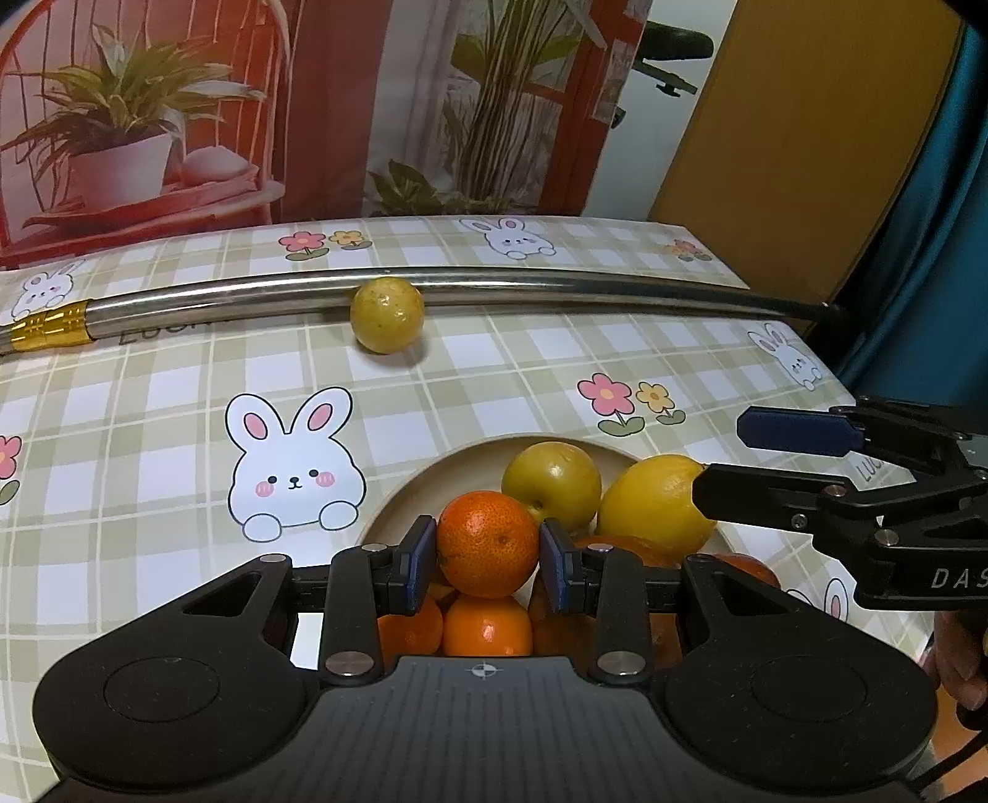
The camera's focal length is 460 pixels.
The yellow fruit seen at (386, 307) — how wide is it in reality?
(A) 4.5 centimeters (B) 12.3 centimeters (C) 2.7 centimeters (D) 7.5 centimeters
A
